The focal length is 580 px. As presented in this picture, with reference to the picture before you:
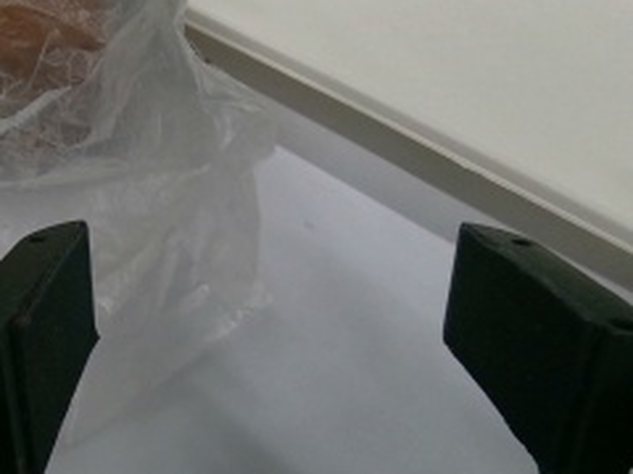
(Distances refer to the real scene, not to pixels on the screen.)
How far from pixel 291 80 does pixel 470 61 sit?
7.4cm

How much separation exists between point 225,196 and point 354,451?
3.36 inches

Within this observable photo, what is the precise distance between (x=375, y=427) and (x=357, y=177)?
0.084 meters

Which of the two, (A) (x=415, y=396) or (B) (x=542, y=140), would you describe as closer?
(A) (x=415, y=396)

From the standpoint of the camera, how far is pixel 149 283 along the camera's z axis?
0.536ft

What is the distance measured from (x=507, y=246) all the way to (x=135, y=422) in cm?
10.1

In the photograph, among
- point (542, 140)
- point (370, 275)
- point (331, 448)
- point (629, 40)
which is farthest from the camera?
point (629, 40)

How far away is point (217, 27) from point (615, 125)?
15.7cm

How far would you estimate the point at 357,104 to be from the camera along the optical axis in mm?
220

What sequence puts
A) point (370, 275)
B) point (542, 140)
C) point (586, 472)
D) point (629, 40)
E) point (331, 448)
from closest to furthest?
1. point (586, 472)
2. point (331, 448)
3. point (370, 275)
4. point (542, 140)
5. point (629, 40)

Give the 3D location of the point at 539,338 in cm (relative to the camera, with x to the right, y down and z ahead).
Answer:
(2.9, 1.4, 8.2)

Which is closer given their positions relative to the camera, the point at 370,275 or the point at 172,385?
the point at 172,385

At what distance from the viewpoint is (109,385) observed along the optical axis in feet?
0.478

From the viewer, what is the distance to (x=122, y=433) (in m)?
0.140

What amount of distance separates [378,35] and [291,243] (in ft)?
0.366

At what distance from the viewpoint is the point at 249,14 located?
0.241m

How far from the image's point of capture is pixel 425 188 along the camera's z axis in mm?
203

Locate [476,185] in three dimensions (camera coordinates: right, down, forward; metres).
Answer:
(0.053, -0.017, 0.206)

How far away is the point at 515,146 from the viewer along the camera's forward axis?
8.62 inches

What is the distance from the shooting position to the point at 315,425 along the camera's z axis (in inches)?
5.93

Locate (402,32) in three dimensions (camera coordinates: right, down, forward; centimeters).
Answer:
(3.4, -8.5, 24.8)

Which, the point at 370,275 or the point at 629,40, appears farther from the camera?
the point at 629,40

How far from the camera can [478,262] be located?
0.097 metres
